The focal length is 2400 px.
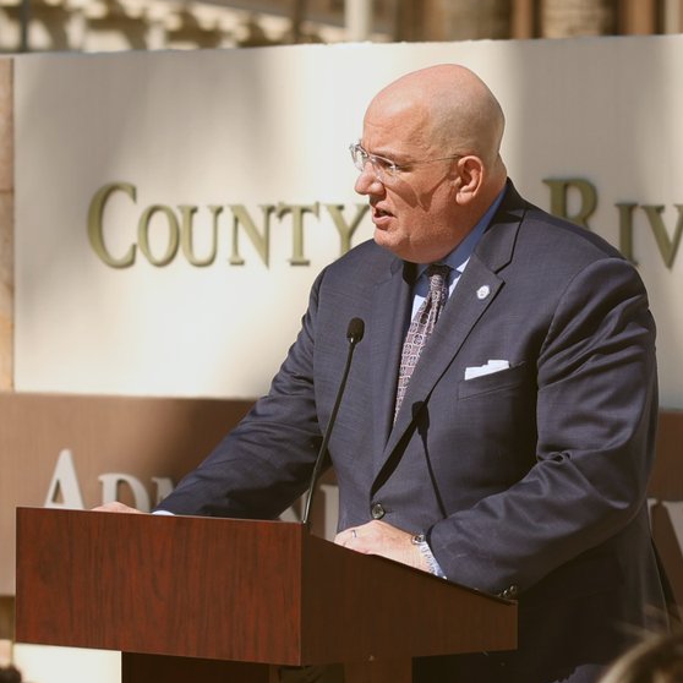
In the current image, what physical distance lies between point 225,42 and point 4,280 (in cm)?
3074

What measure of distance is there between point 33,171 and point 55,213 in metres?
0.15

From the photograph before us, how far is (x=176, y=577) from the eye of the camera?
3.68m

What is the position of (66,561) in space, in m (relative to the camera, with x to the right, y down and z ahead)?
(-0.43, 0.35, 3.80)

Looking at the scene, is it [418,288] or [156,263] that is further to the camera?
[156,263]

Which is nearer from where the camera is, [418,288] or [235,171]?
[418,288]

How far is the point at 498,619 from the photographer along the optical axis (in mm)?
3990

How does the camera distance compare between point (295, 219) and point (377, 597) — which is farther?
point (295, 219)

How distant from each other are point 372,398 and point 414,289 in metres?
0.24

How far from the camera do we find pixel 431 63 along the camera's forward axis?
666 centimetres

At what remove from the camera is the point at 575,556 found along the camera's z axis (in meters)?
4.25

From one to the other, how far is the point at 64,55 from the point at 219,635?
3.96 metres

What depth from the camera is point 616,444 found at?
13.6 feet

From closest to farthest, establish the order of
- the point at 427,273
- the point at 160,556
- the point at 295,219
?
1. the point at 160,556
2. the point at 427,273
3. the point at 295,219

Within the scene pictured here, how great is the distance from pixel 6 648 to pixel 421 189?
3.39m

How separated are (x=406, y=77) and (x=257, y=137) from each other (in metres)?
2.48

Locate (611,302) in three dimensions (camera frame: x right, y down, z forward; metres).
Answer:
(0.49, -0.07, 4.31)

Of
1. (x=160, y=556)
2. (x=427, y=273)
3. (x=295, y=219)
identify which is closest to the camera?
(x=160, y=556)

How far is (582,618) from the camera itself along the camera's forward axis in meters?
4.31

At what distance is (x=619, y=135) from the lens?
6.39 metres

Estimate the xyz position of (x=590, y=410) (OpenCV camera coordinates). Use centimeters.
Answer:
(44, 12, 420)

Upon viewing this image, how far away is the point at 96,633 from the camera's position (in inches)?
148

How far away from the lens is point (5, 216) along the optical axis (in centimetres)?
734
